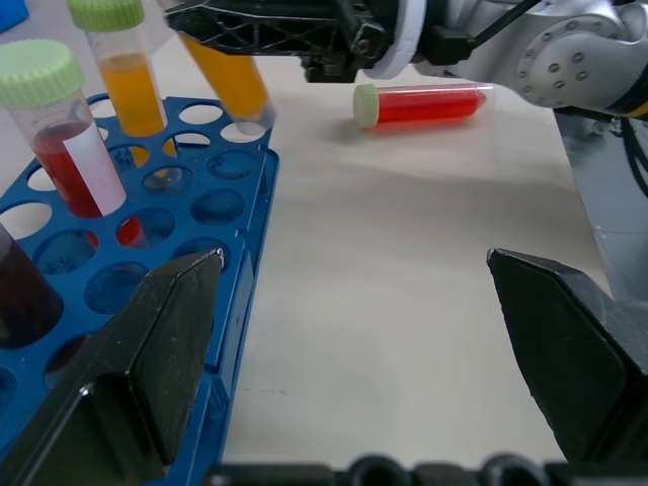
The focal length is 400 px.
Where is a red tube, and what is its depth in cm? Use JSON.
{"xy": [425, 104], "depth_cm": 32.4}
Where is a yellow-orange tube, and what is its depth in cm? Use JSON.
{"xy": [127, 75], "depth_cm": 21.7}
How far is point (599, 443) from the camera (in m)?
0.07
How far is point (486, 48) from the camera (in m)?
0.22
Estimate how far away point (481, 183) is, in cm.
29.2
